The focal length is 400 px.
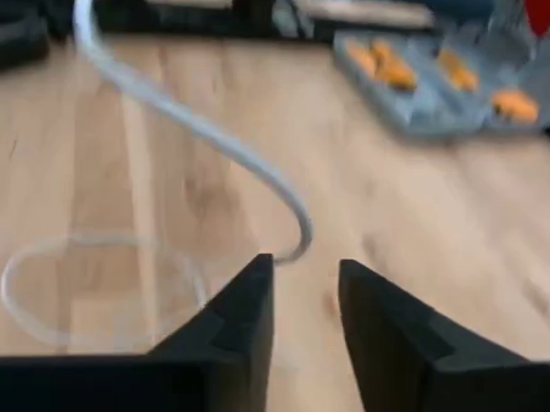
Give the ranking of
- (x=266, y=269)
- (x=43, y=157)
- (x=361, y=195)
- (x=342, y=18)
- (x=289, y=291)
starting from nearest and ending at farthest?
(x=266, y=269)
(x=289, y=291)
(x=43, y=157)
(x=361, y=195)
(x=342, y=18)

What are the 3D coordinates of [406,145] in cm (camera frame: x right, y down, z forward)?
(14.8, -6.8, 44.5)

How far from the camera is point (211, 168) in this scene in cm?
35.4

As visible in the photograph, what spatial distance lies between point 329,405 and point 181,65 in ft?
1.26

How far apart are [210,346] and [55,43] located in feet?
1.56

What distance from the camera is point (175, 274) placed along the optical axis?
0.28m

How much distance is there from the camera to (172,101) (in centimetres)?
40.3

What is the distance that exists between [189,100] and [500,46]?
321.0 cm

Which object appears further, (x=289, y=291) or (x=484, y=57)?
(x=484, y=57)

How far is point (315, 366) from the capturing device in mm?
255

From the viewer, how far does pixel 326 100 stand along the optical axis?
1.544 ft

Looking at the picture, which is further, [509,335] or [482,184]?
[482,184]

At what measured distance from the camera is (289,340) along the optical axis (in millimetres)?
262

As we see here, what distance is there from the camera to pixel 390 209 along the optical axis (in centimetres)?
37.0

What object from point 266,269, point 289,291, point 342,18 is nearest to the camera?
point 266,269

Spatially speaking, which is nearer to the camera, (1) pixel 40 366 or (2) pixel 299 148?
(1) pixel 40 366

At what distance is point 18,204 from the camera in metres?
0.28

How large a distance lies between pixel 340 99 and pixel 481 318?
28.9 centimetres

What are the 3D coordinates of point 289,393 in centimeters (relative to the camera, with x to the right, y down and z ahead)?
(0.9, 11.4, 24.0)

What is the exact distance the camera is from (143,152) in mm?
347

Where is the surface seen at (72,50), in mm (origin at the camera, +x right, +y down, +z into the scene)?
(-221, -170, 425)

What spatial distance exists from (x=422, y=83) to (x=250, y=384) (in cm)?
52.7

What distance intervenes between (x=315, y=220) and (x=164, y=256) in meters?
0.13
